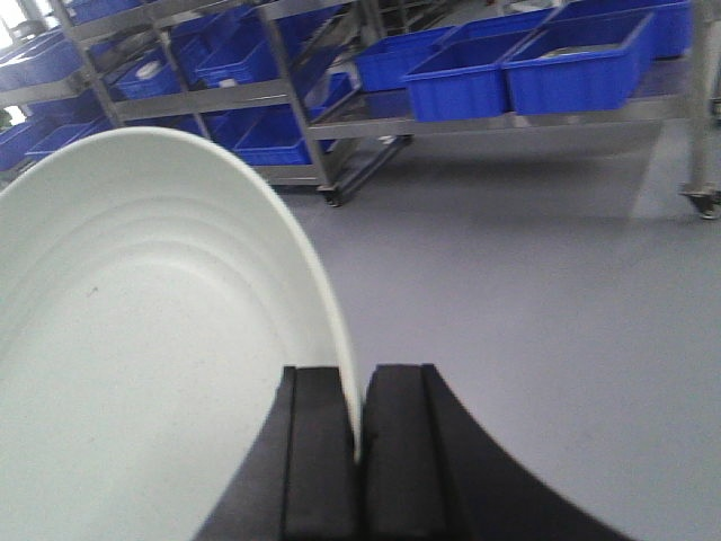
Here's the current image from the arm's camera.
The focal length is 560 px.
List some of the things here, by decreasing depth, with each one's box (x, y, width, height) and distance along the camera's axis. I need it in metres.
- blue plastic bin: [17, 41, 65, 45]; 3.194 m
- blue plastic bin: [233, 106, 77, 60]; 2.998 m
- blue plastic bin: [115, 48, 65, 51]; 2.896 m
- blue plastic bin: [310, 72, 43, 47]; 2.827 m
- metal shelving rack: [0, 0, 382, 204]; 2.622 m
- blue plastic bin: [355, 27, 97, 64]; 2.487 m
- blue plastic bin: [196, 21, 81, 67]; 2.478 m
- blue plastic bin: [434, 9, 121, 42]; 2.170 m
- blue plastic bin: [404, 32, 124, 90]; 1.786 m
- metal shelving rack: [310, 0, 411, 219]; 1.605 m
- blue plastic bin: [504, 14, 151, 101]; 1.569 m

